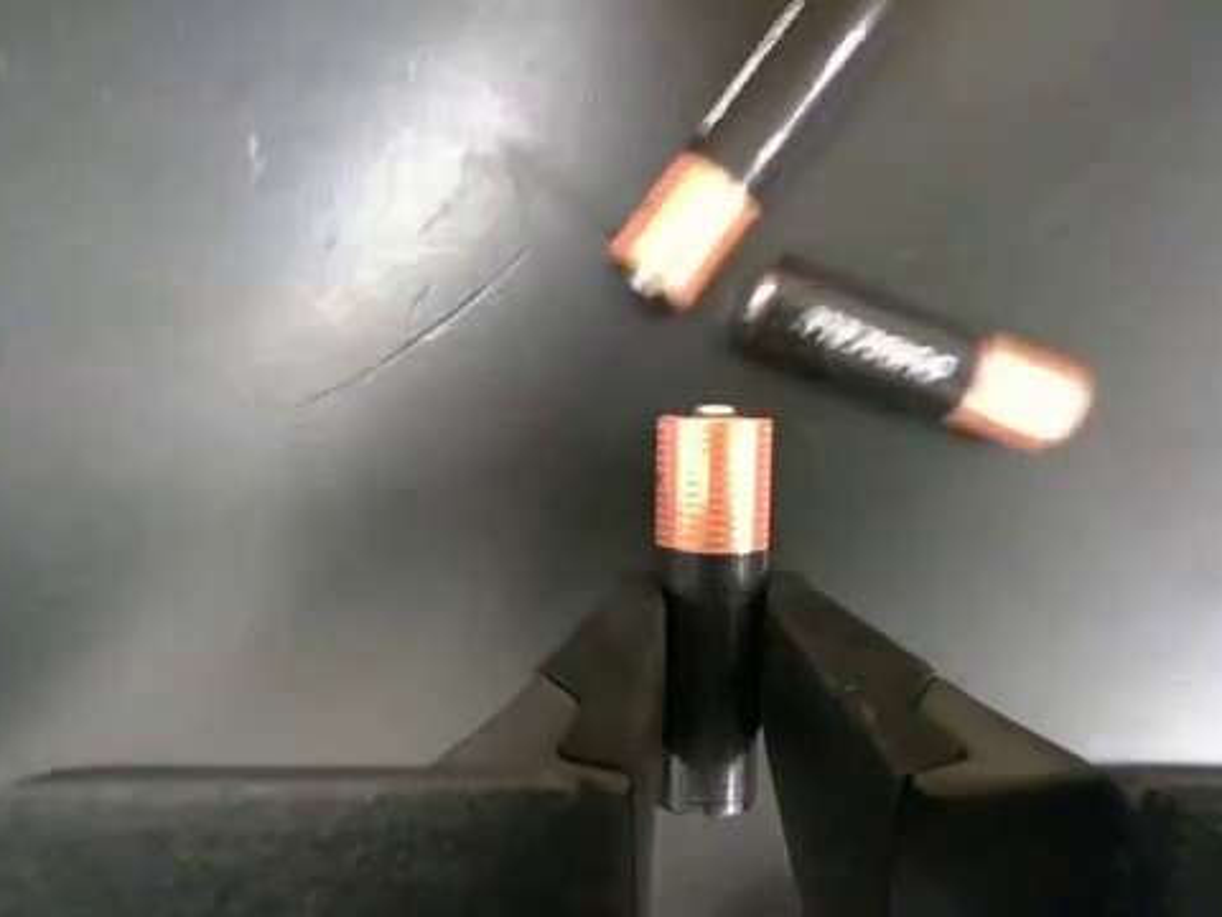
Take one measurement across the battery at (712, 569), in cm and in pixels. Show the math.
Physical span ≈ 5.0 cm
Opposite edges: (712, 406), (712, 813)
Span in the image = 813 - 406 = 407 px
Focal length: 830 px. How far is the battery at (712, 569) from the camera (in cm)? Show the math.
Depth = focal length · physical span / span in the image = 830 · 5.0 / 407 = 10.2 cm
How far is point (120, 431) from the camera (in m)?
0.12
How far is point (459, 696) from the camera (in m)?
0.14
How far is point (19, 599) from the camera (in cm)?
12.5
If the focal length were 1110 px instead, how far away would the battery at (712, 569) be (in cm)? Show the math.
Depth = focal length · physical span / span in the image = 1110 · 5.0 / 407 = 13.6 cm
